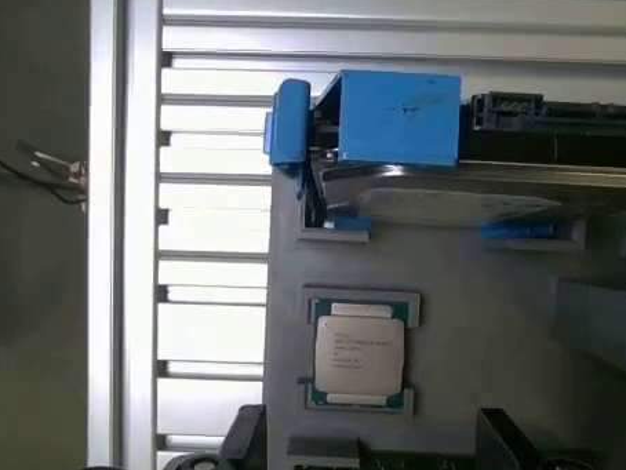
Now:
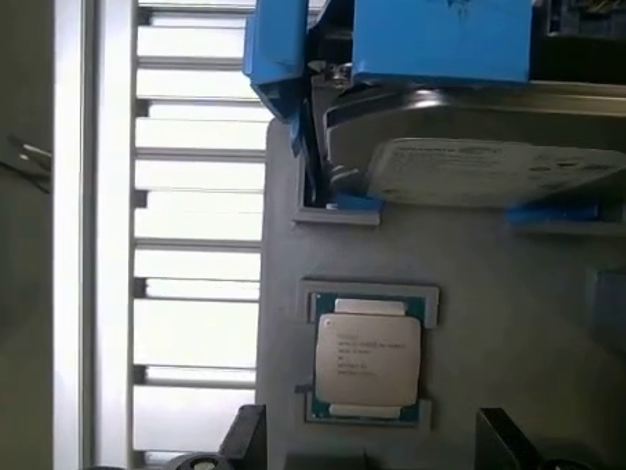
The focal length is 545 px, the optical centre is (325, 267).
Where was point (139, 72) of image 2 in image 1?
[163, 107]
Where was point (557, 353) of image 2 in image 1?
[523, 350]
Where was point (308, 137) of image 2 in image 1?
[308, 182]
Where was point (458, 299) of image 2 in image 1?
[437, 304]
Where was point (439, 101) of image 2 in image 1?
[400, 171]
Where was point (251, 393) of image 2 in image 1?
[259, 385]
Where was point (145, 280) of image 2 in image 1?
[167, 287]
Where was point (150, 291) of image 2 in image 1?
[172, 296]
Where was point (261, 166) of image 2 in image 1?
[268, 188]
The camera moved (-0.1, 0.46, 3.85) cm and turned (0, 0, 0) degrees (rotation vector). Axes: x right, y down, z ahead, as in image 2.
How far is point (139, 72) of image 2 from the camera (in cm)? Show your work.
Match in image 1: (163, 107)
Lens distortion: small
With the camera's turn undone = (163, 107) rotated by (0, 0, 0) degrees = (163, 107)
Parallax in y = 107 - 72 = 35 px
Pixels from centre = 107 - 267 = -160 px
Depth = (focal length · move down - pixels from centre · move ahead) / parallax = (545 · 0.46 - (-160) · 3.85) / 35 = (250.7 - (-616)) / 35 = 866.7 / 35 = 24.8 cm
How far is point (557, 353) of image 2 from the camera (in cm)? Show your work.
Match in image 1: (523, 350)
Lens distortion: small
With the camera's turn undone = (523, 350) rotated by (0, 0, 0) degrees = (523, 350)
Parallax in x = 523 - 557 = -34 px
Pixels from centre = 523 - 325 = 198 px
Depth = (focal length · move right - pixels from centre · move ahead) / parallax = (545 · (-0.1) - 198 · 3.85) / (-34) = (-54.5 - 762.3) / (-34) = -816.8 / (-34) = 24.0 cm
